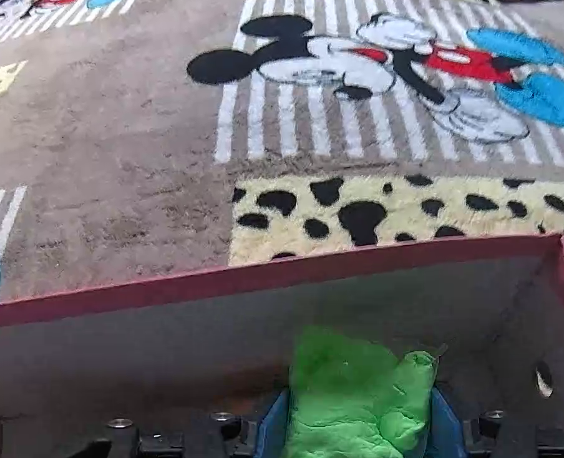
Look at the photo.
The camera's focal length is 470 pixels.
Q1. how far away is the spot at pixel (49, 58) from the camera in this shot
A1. Approximately 475 mm.

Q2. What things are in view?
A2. Patterned fabric, an open box, a bright green lump and gripper fingers

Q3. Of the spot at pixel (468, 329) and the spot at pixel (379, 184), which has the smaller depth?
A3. The spot at pixel (468, 329).

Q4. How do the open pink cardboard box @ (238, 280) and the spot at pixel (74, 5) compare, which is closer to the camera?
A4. The open pink cardboard box @ (238, 280).

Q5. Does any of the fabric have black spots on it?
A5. Yes, on a pale yellow patch

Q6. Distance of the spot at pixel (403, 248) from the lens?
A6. Approximately 148 mm.

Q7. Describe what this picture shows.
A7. A gripper holds a soft-looking bright green item at an open box with a pinkish-red rim, with a fuzzy Mickey Mouse blanket beyond it.

